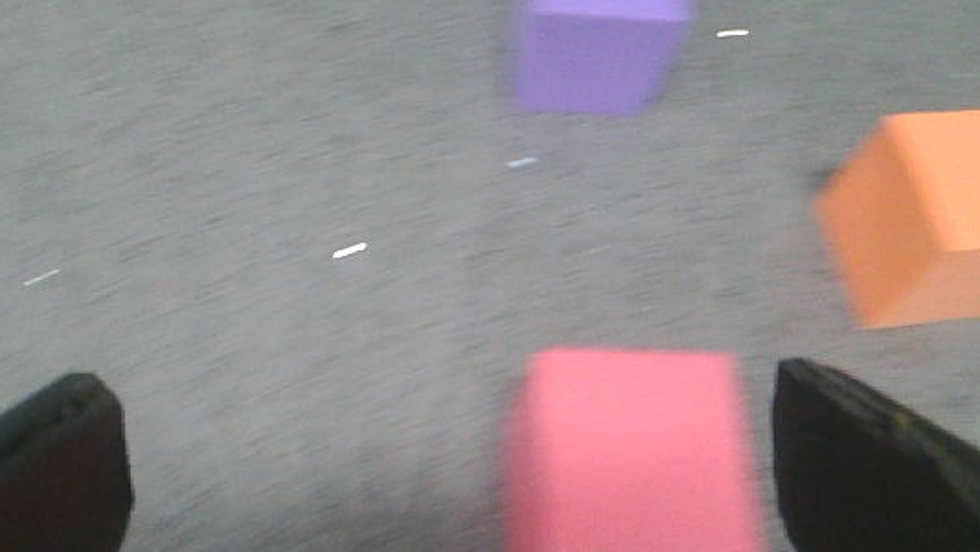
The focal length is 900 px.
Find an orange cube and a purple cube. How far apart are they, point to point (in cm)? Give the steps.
Orange cube: pixel (925, 216), depth ≈ 31.9 cm
Purple cube: pixel (605, 6), depth ≈ 35.7 cm
Difference in the image plane ≈ 13.4 cm
Depth difference = 35.7 − 31.9 = 3.8 cm
Straight-line distance = √(difference in the image plane² + depth difference²) = √(13.4² + 3.8²) = 13.9 cm
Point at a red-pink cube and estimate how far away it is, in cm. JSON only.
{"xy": [631, 470], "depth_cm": 25.7}
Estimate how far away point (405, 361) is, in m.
0.33
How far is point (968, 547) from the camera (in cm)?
7.0
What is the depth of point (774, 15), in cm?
45.1
